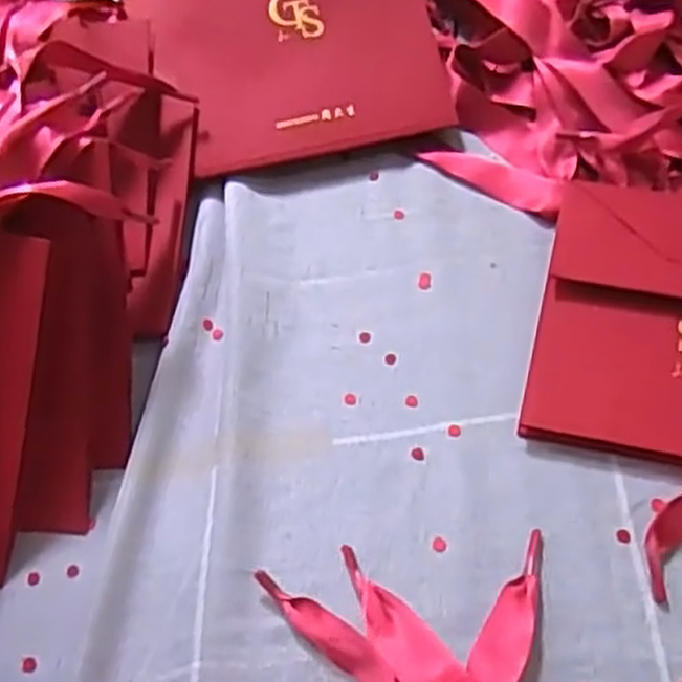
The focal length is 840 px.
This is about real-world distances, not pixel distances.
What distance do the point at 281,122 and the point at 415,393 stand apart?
17.3 centimetres

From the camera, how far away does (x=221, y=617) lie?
31.1 centimetres

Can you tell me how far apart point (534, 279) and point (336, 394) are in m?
0.109

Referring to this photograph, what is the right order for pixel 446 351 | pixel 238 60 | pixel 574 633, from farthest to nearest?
1. pixel 238 60
2. pixel 446 351
3. pixel 574 633

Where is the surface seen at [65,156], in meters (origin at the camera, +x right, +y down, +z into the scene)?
(-0.116, -0.077, 0.356)

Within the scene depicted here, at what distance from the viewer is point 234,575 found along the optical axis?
0.320 metres

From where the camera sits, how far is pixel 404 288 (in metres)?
0.401

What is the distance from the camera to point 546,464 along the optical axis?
33.8cm

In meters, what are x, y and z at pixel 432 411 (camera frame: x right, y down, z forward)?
(0.039, 0.030, 0.359)

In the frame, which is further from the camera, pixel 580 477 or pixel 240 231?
pixel 240 231

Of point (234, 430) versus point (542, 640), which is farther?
point (234, 430)

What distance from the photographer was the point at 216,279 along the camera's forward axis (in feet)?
1.344

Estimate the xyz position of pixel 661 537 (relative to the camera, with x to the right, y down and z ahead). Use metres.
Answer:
(0.118, 0.073, 0.308)

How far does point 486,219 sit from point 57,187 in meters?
0.201

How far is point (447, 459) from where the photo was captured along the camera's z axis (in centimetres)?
34.4

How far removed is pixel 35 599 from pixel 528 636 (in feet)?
0.619

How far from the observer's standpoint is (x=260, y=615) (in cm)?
31.2

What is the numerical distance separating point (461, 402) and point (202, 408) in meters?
0.112

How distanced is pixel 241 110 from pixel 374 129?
72 mm

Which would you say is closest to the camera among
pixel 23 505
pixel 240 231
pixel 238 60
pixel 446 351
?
pixel 23 505

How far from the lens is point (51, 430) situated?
13.09 inches

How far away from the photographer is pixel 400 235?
421 mm
